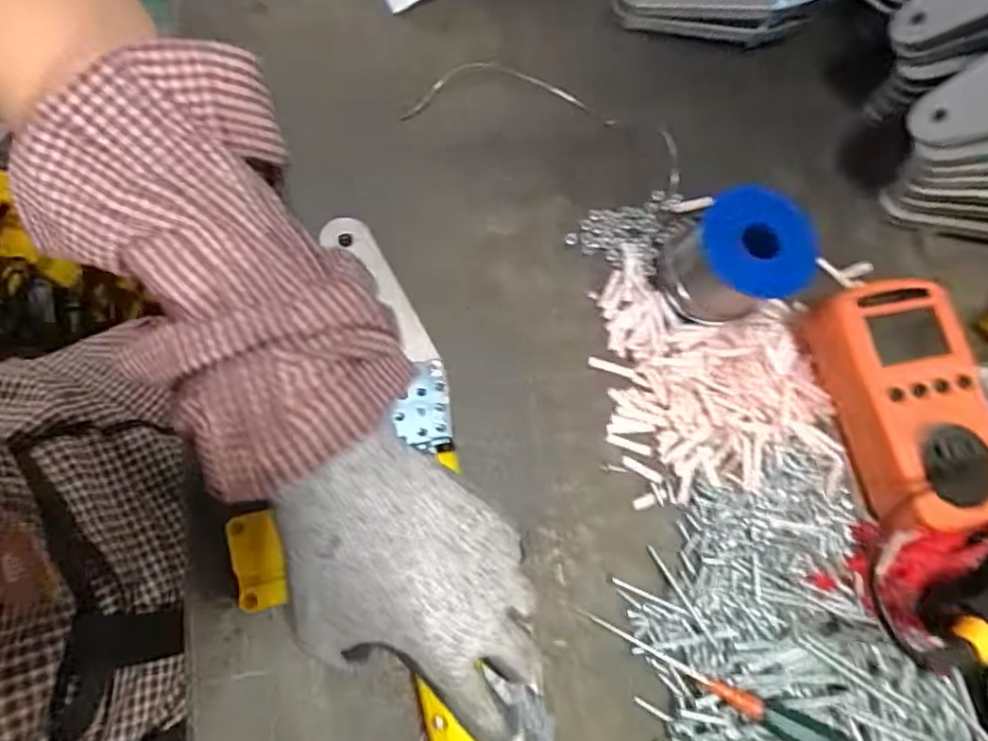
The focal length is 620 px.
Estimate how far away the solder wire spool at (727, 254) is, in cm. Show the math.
Opposite edges: (658, 254), (819, 254)
True size: about 9.4 cm
Size in pixels = 819 - 658 = 161 px
Distance from the camera = focal length * true size / size in pixels = 620 * 9.4 / 161 = 36.2 cm
